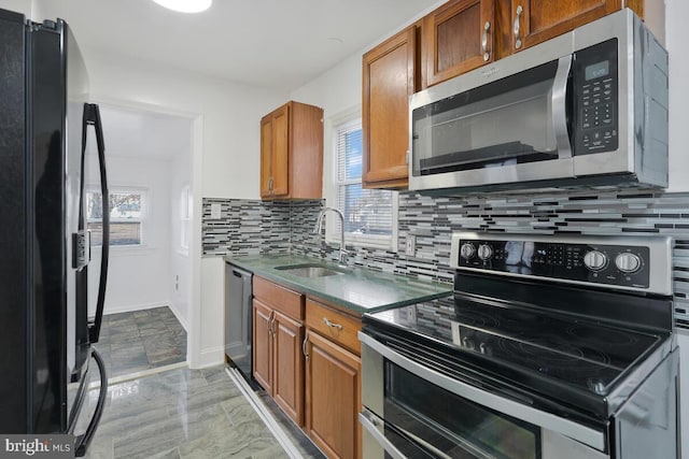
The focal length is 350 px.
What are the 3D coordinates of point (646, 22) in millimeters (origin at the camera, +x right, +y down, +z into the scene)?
(863, -594, 987)

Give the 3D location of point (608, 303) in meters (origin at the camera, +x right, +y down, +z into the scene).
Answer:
(0.86, 0.24, 1.13)

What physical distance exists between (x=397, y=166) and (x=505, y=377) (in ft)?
3.51

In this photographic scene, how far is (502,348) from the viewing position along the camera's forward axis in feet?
3.07

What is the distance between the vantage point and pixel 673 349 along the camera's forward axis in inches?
40.8

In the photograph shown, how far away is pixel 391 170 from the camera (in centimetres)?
169

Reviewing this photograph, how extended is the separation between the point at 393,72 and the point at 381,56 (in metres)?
0.14

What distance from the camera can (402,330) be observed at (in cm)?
113

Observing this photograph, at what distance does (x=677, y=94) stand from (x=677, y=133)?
0.13m

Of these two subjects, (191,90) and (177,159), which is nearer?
(191,90)

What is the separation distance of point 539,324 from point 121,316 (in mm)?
4995

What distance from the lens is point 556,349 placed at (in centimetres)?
93

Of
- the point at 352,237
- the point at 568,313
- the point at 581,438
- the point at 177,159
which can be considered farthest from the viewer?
the point at 177,159

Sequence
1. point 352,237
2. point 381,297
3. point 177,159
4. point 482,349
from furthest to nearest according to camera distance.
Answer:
point 177,159
point 352,237
point 381,297
point 482,349

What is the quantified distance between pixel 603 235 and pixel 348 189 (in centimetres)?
175

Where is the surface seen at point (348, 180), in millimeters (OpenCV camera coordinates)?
(29, -379, 2643)

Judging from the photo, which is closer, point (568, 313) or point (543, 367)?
point (543, 367)

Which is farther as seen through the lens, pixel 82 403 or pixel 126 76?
pixel 126 76

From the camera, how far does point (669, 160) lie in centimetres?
108

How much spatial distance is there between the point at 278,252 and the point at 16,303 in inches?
99.8

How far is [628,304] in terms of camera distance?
3.58 ft

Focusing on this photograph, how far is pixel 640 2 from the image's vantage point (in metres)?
0.95

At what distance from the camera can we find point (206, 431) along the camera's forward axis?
2.04m
